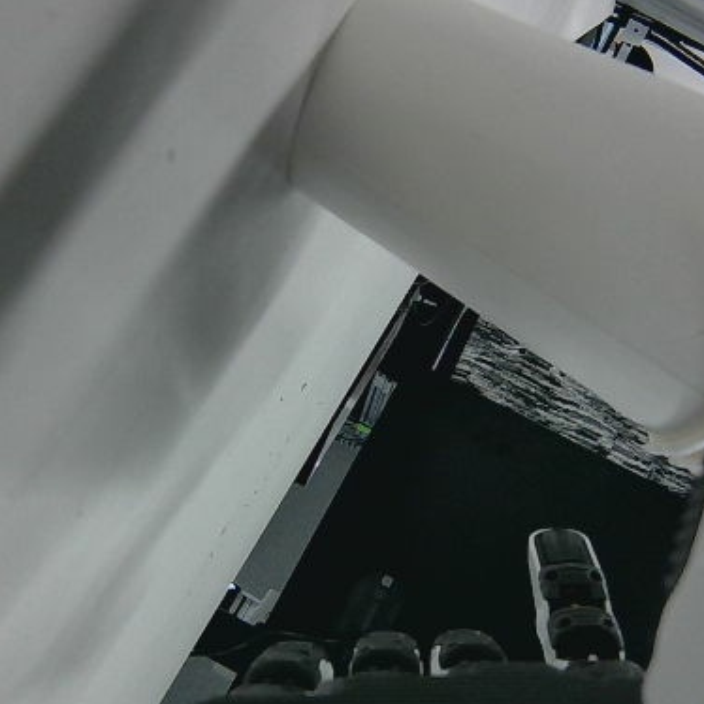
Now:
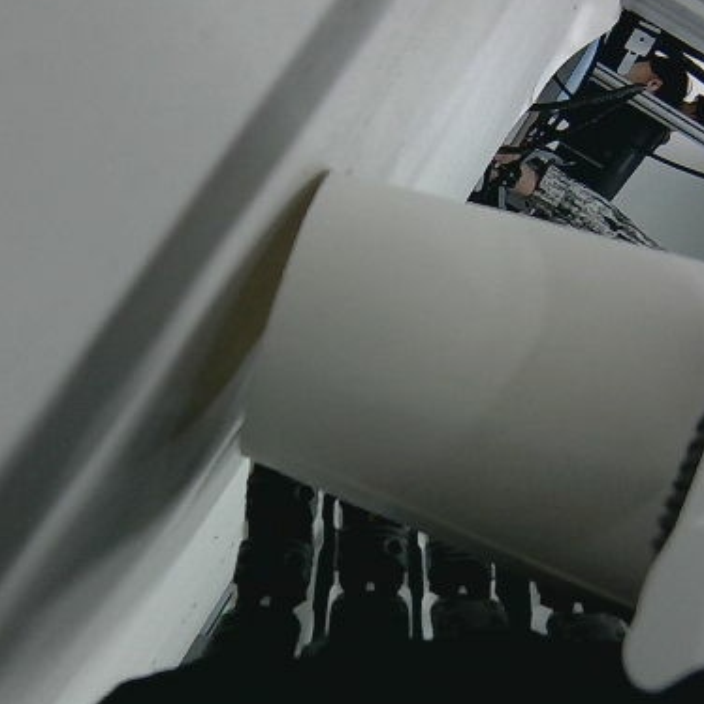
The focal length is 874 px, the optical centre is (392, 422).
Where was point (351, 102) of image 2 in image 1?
out of view
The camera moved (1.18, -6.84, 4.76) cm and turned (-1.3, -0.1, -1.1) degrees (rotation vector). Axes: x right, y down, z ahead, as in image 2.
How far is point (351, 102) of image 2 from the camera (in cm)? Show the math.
Match in image 1: out of view, so can't triangulate
Estimated depth ≈ 12.1 cm
